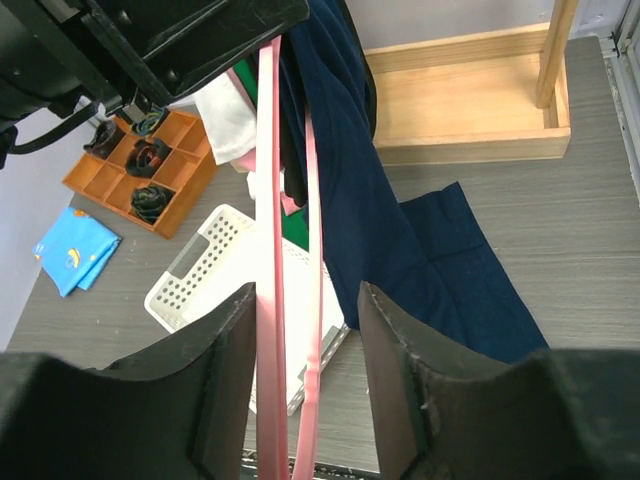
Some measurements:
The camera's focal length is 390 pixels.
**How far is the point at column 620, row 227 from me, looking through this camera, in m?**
roughly 0.519 meters

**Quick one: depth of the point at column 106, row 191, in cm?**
roughly 85.7 centimeters

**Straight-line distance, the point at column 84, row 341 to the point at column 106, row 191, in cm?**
roughly 32.5 centimeters

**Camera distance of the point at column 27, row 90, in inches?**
roughly 7.1 inches

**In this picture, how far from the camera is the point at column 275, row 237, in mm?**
roughly 140 millimeters

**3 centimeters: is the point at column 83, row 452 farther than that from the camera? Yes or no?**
yes

